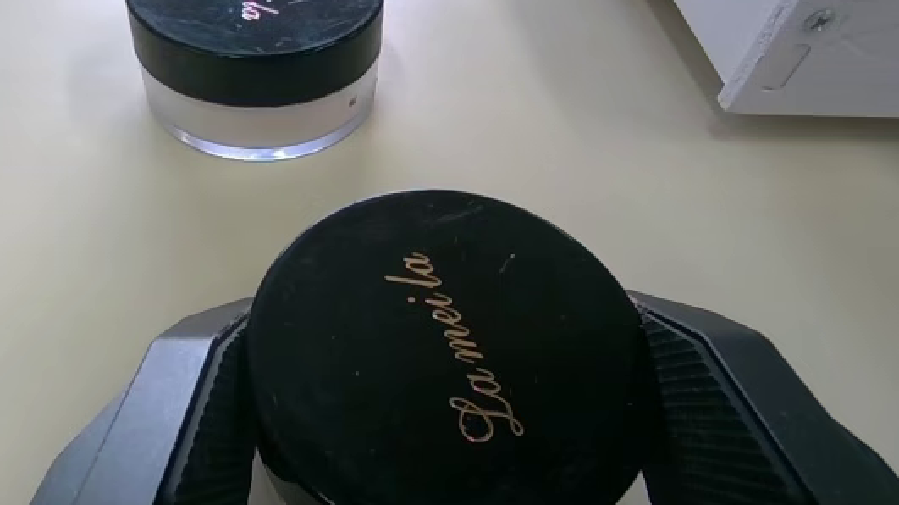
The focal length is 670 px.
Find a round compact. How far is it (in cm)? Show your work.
Pixel: (256, 17)
Edge pixels: (134, 42), (380, 42)
Size in pixels = 380 - 134 = 246 px
True size ≈ 4.9 cm
Depth = focal length × true size / size in pixels = 670 × 4.9 / 246 = 13.3 cm
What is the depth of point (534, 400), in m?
0.075
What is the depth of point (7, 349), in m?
0.107
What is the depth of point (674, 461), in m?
0.076
